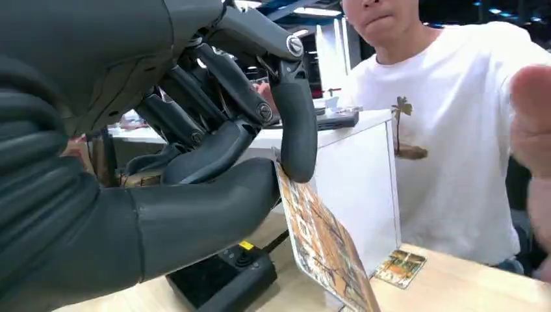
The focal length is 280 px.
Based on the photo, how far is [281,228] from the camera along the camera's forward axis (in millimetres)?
684

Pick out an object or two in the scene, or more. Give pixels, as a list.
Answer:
- orange patterned card (325, 244)
